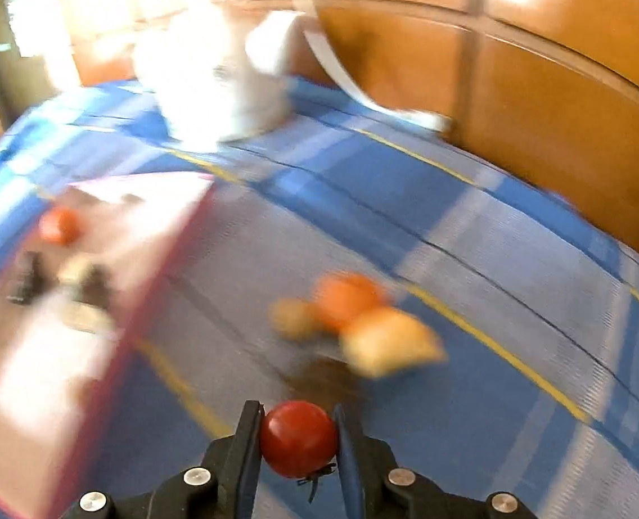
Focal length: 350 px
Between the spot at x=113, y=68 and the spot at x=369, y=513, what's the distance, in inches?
approx 55.9 inches
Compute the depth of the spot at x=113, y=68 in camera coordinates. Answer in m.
The depth is 0.972 metres.
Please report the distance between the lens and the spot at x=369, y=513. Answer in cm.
It's roughly 6.1 centimetres from the lens.
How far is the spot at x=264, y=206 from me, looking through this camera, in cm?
The spot at x=264, y=206 sits about 29.5 centimetres away.
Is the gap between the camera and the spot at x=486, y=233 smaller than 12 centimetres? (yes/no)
no
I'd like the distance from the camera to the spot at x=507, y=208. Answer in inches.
11.6 inches or so.
